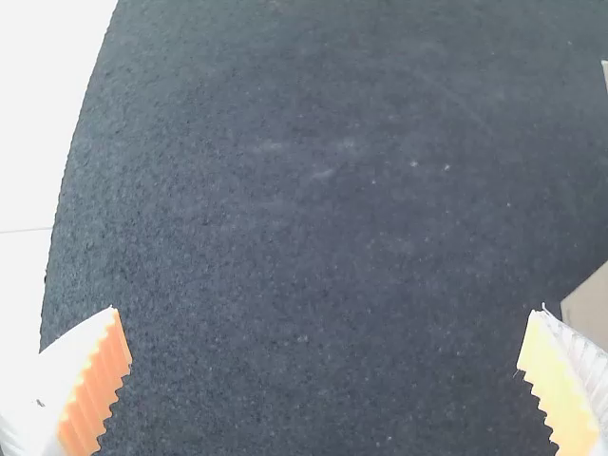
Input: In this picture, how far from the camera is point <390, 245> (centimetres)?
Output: 36.7
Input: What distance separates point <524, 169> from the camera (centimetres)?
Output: 39.7
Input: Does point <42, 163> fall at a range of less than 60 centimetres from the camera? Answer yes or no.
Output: Yes
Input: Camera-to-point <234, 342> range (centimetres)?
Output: 33.6
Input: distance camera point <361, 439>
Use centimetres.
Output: 30.9
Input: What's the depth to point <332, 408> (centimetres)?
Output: 31.8
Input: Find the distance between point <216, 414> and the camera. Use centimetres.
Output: 31.4
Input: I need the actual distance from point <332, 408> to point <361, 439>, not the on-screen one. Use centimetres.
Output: 2.8
